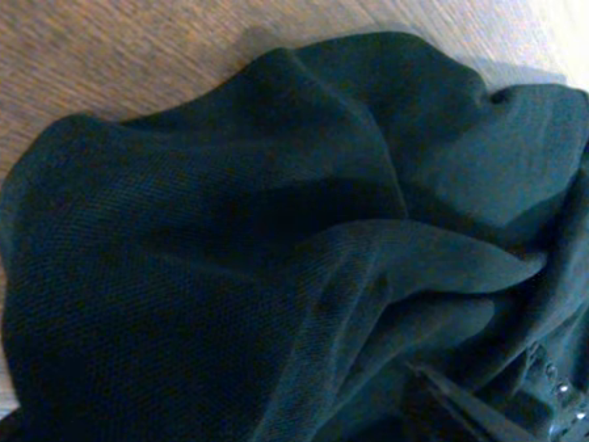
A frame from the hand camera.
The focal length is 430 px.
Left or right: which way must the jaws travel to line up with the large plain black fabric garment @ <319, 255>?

Right, I think.

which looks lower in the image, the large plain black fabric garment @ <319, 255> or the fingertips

In the image, the fingertips appear lower than the large plain black fabric garment @ <319, 255>.

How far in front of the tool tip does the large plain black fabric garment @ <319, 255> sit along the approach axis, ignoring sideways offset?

About 2.6 centimetres.

